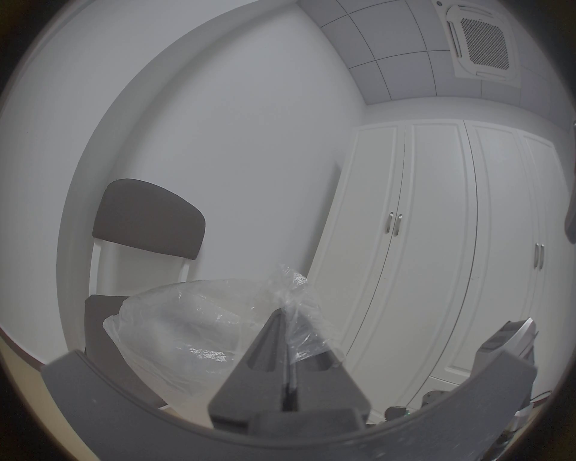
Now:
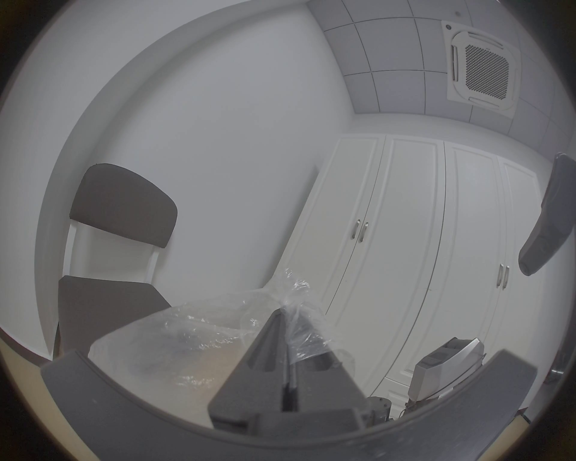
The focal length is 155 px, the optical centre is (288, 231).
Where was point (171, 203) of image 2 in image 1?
[198, 214]
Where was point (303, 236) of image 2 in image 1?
[335, 235]
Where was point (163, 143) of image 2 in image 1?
[183, 155]
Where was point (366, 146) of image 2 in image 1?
[386, 135]
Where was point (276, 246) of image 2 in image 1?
[306, 249]
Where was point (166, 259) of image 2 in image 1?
[197, 270]
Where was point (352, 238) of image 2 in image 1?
[386, 232]
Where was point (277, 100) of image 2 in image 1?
[289, 100]
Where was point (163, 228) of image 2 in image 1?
[192, 239]
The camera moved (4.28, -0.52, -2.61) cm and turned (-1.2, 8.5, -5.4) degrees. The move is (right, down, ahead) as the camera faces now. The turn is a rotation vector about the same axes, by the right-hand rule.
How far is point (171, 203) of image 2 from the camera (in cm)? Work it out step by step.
Match in image 1: (198, 214)
Lens distortion: too large to triangulate
Estimated depth ≈ 51.1 cm
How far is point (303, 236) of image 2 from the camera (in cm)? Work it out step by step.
Match in image 1: (335, 235)
Lens distortion: small
Without the rotation = (335, 235) rotated by (1.2, -8.5, 5.4) degrees = (310, 235)
Disparity in x = 310 - 303 = 7 px, too small to triangulate
Estimated depth ≈ 94.0 cm
